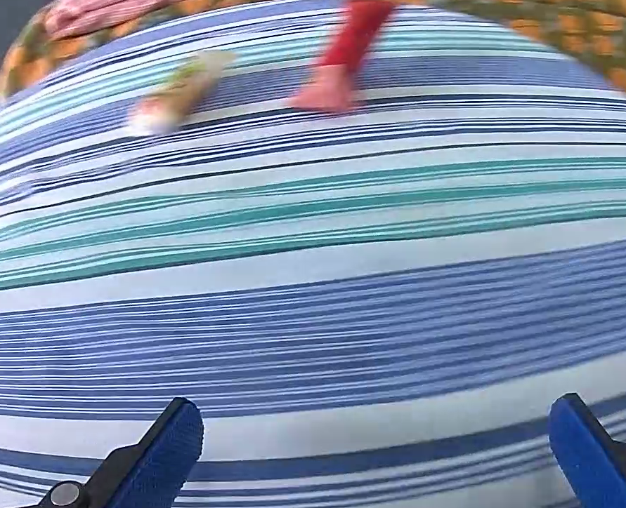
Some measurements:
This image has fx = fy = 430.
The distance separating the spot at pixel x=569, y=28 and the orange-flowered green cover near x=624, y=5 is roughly 6.2 inches.
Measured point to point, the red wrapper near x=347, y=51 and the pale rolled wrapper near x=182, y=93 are 4.2 inches apart.
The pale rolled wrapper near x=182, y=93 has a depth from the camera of 10.1 inches.
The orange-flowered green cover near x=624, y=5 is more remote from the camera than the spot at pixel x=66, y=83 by 3.0 inches.
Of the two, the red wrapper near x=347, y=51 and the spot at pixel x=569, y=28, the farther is the spot at pixel x=569, y=28.
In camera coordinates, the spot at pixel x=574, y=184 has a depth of 7.3 inches.
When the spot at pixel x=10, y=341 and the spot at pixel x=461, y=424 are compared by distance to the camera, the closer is the spot at pixel x=461, y=424.
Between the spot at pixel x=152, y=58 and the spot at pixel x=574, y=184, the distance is 14.6 inches.
